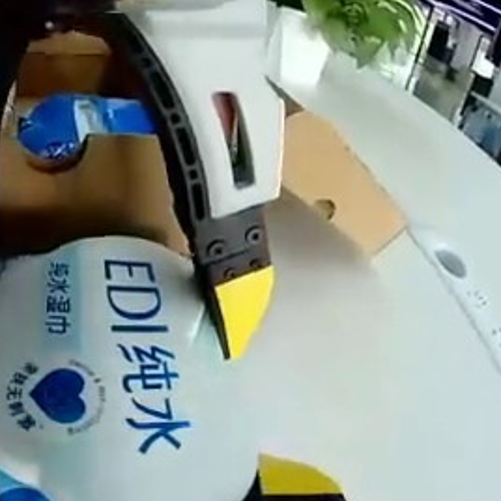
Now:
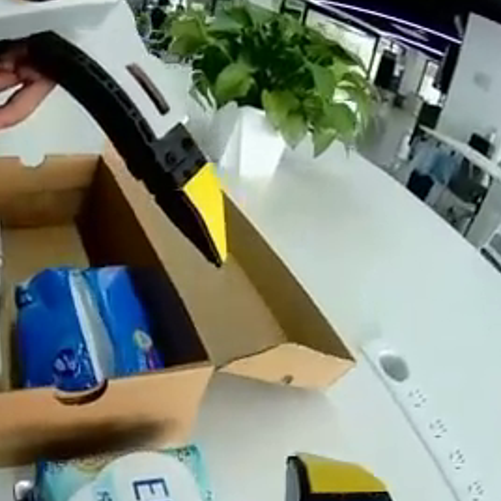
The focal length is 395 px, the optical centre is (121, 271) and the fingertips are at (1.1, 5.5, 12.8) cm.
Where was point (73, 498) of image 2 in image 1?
[18, 265]
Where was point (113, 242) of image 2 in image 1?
[128, 90]
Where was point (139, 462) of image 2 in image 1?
[120, 244]
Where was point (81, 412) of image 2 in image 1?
[57, 183]
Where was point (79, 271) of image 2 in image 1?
[87, 98]
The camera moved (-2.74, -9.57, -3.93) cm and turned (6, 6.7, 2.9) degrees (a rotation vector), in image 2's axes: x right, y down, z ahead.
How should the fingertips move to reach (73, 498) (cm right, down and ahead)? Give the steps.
Same point in image 1: (18, 265)
Lens distortion: too large to triangulate
Estimated depth ≈ 16.7 cm
Right of the camera ≈ -2.3 cm
Down from the camera ≈ 10.9 cm
From the fingertips = (right, down, depth) − fingertips = (-2.3, 10.9, 16.7) − (1.1, 5.5, 12.8) = (-3.4, 5.4, 3.9) cm
Would the fingertips close on that exact spot? no
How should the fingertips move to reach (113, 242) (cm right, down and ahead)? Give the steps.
Same point in image 1: (128, 90)
Lens distortion: too large to triangulate
Estimated depth ≈ 37.5 cm
Right of the camera = (x − centre x) × depth ÷ focal length = (113 − 121) × 37.5 ÷ 395 = -0.8 cm
Down from the camera = (y − centre y) × depth ÷ focal length = (242 − 271) × 37.5 ÷ 395 = -2.8 cm
From the fingertips = (right, down, depth) − fingertips = (-0.8, -2.8, 37.5) − (1.1, 5.5, 12.8) = (-1.9, -8.3, 24.7) cm
Would the fingertips close on that exact spot? no
